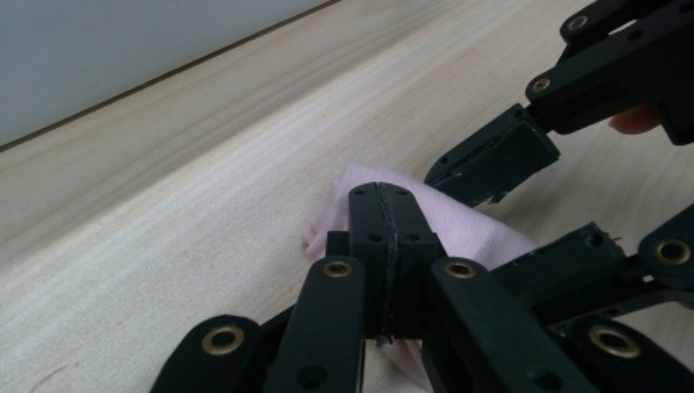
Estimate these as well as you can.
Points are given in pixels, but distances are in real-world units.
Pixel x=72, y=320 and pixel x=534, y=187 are 17.5 centimetres apart.
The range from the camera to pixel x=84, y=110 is 13.6 centimetres.
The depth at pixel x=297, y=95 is 15.9 centimetres.
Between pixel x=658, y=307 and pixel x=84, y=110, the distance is 23.4 centimetres.
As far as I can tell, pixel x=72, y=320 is 10.2 centimetres from the camera.
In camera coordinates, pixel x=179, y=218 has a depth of 12.2 centimetres.
